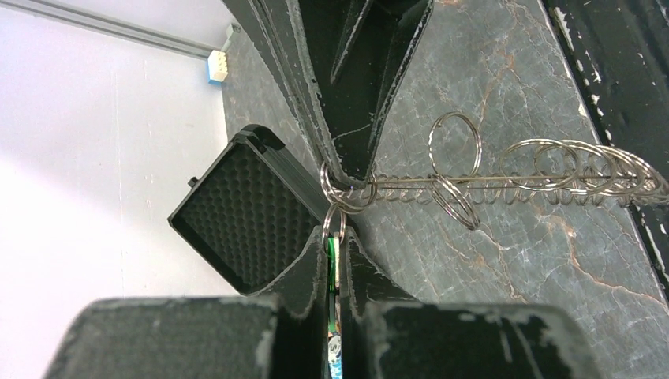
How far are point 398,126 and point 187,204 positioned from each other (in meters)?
0.36

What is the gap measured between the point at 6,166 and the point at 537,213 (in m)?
0.82

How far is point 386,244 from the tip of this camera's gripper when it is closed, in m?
0.33

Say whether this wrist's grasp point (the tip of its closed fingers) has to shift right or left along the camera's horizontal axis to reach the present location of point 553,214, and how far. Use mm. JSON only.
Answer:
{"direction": "right", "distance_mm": 200}

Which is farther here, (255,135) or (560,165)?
(255,135)

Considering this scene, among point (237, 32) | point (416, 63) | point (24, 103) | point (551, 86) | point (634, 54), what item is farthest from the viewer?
point (237, 32)

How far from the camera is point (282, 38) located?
112 millimetres

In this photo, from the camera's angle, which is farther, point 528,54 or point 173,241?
point 173,241

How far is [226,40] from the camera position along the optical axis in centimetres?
86.1

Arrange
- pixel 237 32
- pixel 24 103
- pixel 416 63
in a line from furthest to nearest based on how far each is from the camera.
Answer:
1. pixel 237 32
2. pixel 24 103
3. pixel 416 63

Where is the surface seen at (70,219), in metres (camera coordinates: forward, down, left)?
(0.630, 0.054, 0.502)

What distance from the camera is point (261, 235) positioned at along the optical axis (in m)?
0.54

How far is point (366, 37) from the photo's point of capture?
4.98 inches

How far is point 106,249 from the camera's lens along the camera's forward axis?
25.66 inches

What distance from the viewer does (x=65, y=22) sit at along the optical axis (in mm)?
725

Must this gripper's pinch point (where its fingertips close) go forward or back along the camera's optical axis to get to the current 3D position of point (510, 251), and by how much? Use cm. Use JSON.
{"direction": "forward", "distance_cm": 19.3}

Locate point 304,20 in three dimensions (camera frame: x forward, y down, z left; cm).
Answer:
(10.8, -5.4, 1.1)

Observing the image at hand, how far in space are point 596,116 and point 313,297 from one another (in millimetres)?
324

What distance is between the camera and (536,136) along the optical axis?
1.066 feet

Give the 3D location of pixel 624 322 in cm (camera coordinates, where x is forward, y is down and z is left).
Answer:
(27.4, 10.7, -23.1)

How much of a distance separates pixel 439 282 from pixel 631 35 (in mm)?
291

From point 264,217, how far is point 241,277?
206mm

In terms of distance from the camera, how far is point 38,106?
651 millimetres

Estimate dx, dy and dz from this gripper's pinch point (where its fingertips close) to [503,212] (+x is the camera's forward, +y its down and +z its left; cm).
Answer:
(19.8, 0.4, -17.0)

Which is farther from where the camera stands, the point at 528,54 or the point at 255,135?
the point at 255,135

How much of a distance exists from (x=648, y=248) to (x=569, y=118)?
12.2 cm

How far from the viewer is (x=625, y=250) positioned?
0.27 metres
